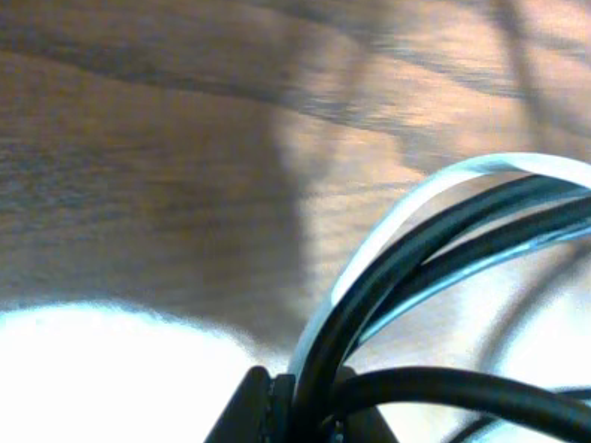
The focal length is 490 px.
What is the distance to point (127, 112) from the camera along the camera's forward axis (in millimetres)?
74

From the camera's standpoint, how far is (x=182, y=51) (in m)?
0.074

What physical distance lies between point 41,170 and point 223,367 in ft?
0.196

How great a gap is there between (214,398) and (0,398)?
4.5 centimetres

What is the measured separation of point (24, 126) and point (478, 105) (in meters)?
0.094

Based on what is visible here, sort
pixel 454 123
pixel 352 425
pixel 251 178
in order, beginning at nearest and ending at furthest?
pixel 352 425, pixel 251 178, pixel 454 123

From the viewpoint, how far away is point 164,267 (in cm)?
9.0

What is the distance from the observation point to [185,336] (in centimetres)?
10.0

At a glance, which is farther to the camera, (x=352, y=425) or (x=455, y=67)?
(x=455, y=67)

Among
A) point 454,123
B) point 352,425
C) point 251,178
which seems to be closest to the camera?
point 352,425

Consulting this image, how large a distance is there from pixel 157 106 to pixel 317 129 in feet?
0.102

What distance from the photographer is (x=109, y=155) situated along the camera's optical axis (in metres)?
0.076

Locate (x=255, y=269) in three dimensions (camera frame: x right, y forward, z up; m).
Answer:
(-0.008, 0.101, -0.010)

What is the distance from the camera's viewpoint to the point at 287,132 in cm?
9.0

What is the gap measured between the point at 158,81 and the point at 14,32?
20 millimetres

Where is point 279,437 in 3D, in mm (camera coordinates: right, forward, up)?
(-2, 76, -34)

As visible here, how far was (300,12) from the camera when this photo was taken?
0.081 meters

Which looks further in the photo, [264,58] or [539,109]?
[539,109]

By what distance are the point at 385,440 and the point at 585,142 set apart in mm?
125

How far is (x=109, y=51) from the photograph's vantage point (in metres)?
0.069

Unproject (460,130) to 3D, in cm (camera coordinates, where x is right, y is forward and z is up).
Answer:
(3.9, 11.4, 2.2)

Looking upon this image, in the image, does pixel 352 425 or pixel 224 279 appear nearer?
pixel 352 425

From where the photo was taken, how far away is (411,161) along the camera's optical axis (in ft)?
0.364
